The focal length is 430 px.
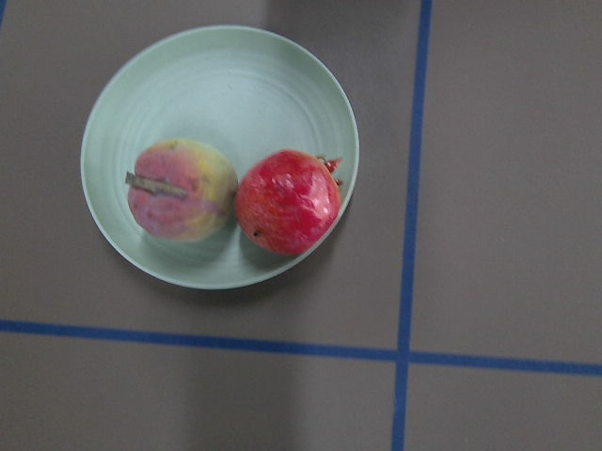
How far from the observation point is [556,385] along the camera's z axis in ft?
1.139

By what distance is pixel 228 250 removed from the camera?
1.167 feet

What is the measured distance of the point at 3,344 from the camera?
363 mm

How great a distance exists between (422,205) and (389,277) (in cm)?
6.7

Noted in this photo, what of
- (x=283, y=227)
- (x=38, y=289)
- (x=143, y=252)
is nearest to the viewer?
(x=283, y=227)

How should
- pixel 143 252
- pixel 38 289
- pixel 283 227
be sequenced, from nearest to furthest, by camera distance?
pixel 283 227
pixel 143 252
pixel 38 289

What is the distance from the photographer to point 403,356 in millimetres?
353

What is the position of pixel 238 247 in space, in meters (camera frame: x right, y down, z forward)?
(-0.051, 0.019, 0.355)

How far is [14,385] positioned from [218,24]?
0.357 meters

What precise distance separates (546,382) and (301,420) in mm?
200

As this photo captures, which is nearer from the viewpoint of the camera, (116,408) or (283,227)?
(283,227)

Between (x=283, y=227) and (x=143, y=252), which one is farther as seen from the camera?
(x=143, y=252)

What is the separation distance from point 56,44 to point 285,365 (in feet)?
1.159

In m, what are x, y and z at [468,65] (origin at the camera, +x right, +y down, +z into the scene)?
(0.147, -0.140, 0.381)

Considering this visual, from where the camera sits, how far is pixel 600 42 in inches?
14.97

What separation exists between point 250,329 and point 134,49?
0.886 feet

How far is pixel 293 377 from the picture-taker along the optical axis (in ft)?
1.161

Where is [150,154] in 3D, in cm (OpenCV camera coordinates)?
(-10.4, -4.8, 30.0)

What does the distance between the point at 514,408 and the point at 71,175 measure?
0.418 metres

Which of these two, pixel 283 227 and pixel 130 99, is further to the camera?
pixel 130 99

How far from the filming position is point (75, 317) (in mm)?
364

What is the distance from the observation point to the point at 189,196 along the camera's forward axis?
0.291 meters

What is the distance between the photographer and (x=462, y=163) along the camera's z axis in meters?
0.370
